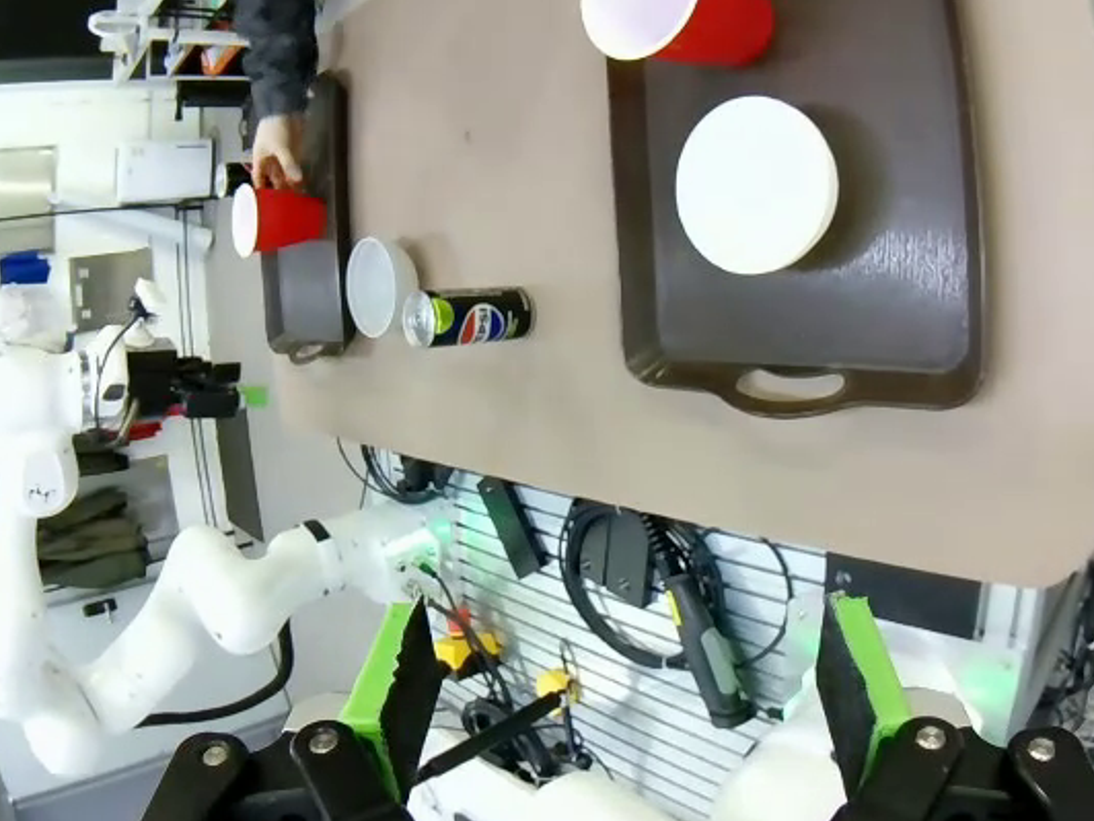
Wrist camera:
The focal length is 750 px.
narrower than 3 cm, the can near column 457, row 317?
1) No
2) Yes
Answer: 1)
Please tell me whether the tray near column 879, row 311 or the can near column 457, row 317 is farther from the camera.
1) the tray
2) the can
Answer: 2)
